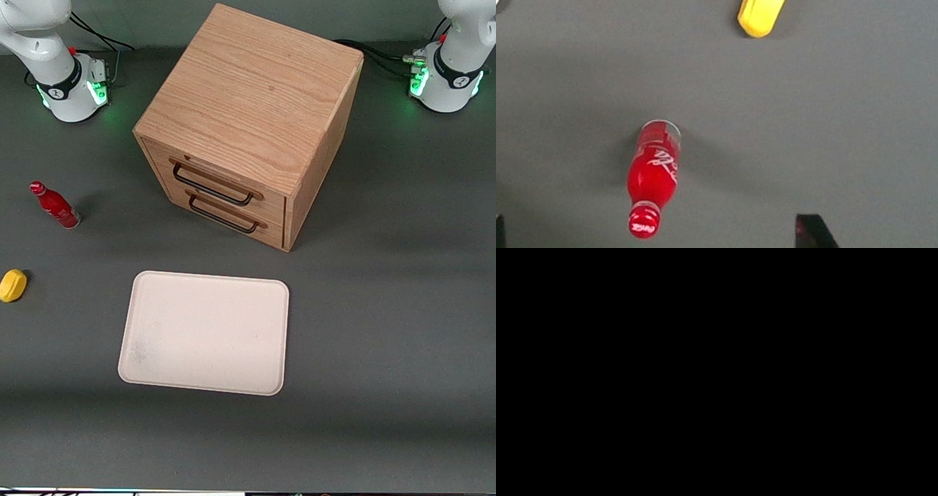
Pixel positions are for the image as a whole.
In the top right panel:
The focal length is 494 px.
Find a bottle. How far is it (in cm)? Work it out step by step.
Position in the image: (651, 181)
Edges: (628, 177), (676, 182)
Apparent size = sqrt((676 - 628)^2 + (182 - 177)^2) = 48 px
Physical size: about 5.1 cm
Distance = focal length * physical size / apparent size = 494 * 5.1 / 48 = 52.5 cm
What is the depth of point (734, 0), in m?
0.569
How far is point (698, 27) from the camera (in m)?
0.579
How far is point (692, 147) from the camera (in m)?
0.620
